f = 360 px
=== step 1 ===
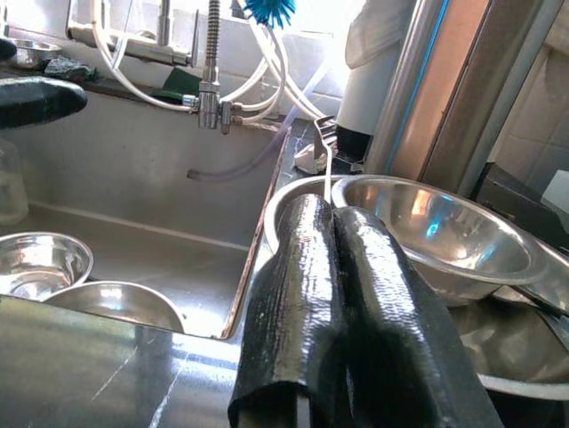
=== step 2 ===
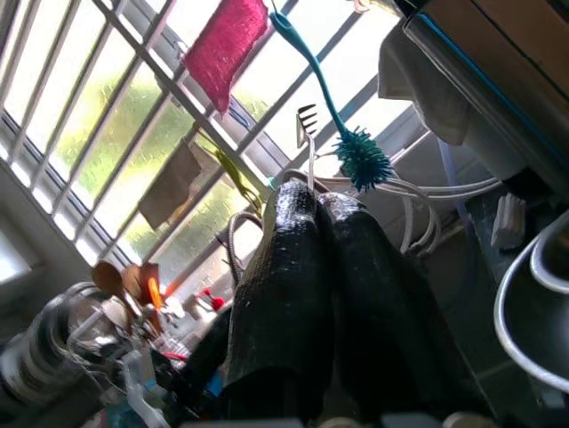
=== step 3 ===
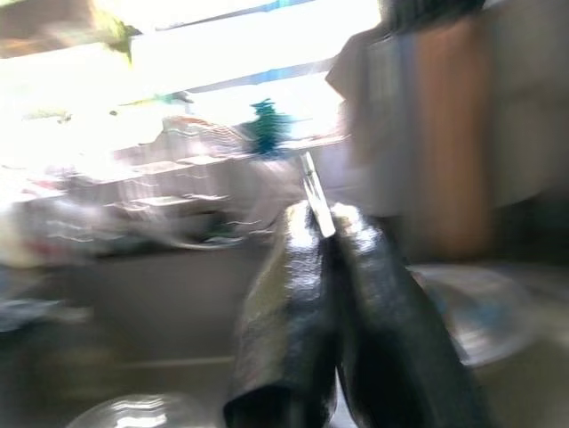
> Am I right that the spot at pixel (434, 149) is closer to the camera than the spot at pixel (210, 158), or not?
yes
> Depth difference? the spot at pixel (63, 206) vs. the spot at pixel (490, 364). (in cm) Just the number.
43.8
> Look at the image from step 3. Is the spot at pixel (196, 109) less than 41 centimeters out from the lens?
no
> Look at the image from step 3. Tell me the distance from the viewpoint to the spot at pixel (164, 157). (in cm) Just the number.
62.8
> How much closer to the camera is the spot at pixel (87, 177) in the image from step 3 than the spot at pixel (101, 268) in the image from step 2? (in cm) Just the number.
15.7
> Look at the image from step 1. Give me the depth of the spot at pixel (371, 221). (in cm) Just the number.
8.0
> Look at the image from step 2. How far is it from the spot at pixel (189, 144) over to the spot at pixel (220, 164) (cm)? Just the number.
9.2
